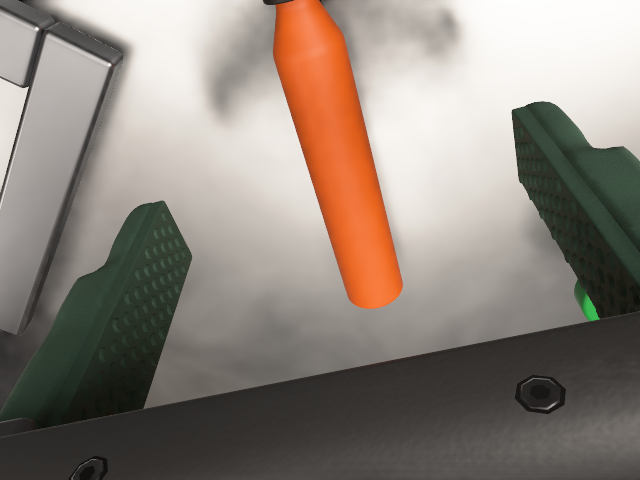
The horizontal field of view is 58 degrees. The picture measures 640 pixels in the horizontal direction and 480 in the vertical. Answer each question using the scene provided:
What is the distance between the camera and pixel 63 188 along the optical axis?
0.198m

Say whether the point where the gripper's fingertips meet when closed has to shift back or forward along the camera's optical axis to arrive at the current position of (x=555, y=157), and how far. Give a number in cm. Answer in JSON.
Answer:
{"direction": "back", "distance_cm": 3.6}

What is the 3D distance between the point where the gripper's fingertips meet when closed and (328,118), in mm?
31

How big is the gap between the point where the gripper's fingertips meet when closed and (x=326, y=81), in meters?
0.036

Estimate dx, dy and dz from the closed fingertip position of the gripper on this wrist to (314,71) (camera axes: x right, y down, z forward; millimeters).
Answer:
(-7, -35, 12)

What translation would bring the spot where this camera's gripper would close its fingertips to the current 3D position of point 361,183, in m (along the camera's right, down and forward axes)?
(0.009, -0.005, 0.034)

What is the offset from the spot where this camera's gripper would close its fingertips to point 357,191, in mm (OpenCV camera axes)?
(7, -2, 35)

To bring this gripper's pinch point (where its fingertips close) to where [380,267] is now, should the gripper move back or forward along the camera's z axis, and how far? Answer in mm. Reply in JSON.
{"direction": "forward", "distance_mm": 53}

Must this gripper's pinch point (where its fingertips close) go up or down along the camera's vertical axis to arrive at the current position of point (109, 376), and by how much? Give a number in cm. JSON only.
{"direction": "down", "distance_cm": 4.0}

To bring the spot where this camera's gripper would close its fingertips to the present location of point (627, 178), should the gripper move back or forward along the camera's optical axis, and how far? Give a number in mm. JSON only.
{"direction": "back", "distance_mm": 50}

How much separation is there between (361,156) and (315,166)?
0.049ft

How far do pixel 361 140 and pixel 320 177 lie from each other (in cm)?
1.8

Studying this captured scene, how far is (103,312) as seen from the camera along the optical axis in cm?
11.7

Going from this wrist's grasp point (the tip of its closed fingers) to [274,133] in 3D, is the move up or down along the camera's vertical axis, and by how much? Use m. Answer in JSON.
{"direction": "up", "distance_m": 0.023}

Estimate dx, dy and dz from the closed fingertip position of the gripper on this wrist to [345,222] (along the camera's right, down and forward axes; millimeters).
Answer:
(4, 8, 41)

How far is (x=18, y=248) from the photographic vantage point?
21.2cm

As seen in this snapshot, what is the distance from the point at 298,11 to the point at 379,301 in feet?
0.343

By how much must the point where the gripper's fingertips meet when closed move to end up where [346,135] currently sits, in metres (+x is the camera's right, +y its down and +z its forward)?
(0.003, -0.019, 0.025)

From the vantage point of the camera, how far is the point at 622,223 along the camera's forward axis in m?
0.093

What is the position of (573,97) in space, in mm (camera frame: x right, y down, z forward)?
(84, -47, 191)
